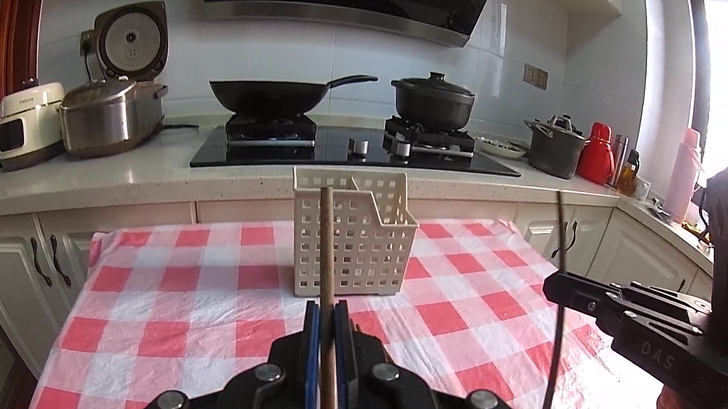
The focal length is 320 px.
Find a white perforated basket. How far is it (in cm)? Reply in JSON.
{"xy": [375, 228], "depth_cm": 35.9}
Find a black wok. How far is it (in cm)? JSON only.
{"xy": [253, 98], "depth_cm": 64.8}
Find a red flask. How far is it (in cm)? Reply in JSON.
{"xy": [594, 165], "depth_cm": 87.8}
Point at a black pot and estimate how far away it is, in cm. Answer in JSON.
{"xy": [432, 103], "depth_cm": 74.2}
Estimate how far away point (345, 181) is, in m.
0.409
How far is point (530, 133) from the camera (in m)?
1.279
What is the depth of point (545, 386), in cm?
27.1
